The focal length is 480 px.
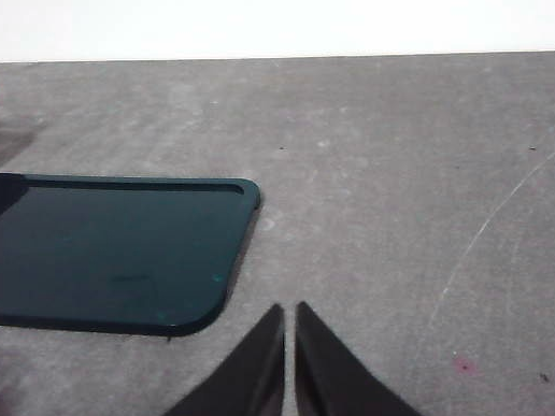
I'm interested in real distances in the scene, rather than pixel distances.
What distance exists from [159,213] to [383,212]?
171 millimetres

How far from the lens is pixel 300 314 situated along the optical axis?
11.3 cm

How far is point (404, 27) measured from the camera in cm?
65.3

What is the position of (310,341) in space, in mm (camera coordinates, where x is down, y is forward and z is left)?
(27, 99, -7)

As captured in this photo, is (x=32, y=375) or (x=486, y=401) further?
(x=32, y=375)

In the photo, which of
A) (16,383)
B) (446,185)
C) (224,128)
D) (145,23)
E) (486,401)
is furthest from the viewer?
(145,23)

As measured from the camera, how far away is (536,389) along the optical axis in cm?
23.2

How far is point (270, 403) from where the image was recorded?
0.094 meters

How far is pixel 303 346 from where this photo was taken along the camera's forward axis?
9.8cm

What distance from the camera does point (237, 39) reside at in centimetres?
69.6

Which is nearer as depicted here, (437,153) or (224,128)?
(437,153)

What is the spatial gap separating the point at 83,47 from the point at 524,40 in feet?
2.064

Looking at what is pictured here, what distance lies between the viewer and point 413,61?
25.63 inches

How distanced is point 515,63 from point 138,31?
20.57 inches

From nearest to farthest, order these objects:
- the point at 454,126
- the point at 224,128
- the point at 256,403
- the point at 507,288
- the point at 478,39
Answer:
the point at 256,403, the point at 507,288, the point at 454,126, the point at 224,128, the point at 478,39

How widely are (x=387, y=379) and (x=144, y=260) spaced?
0.176 m

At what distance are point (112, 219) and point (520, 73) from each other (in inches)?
19.73

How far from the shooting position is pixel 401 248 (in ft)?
1.072

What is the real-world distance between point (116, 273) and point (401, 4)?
1.707 ft

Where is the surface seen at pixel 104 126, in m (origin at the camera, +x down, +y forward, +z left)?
(-0.090, 0.535, 0.189)

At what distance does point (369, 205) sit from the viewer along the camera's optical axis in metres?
0.372

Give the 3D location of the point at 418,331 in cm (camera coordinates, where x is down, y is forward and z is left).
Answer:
(6.8, 26.7, -7.8)

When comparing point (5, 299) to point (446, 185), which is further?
point (446, 185)
